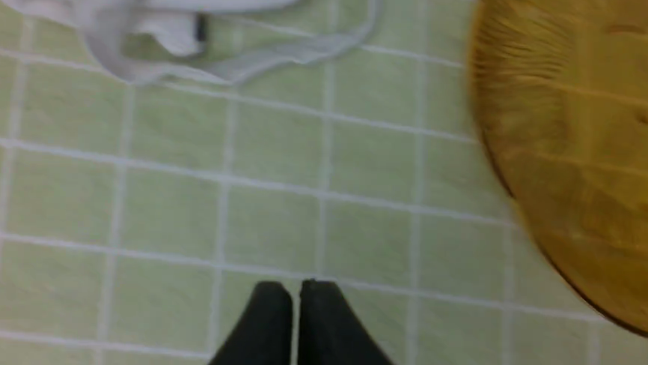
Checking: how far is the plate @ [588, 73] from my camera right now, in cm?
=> 37.7 cm
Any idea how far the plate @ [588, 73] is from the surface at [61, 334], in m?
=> 0.298 m
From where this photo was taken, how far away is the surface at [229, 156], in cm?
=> 31.4 cm
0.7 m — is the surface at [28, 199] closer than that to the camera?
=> yes
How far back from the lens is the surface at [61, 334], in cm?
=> 28.2 cm
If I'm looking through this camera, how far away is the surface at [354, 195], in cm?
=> 32.8 cm
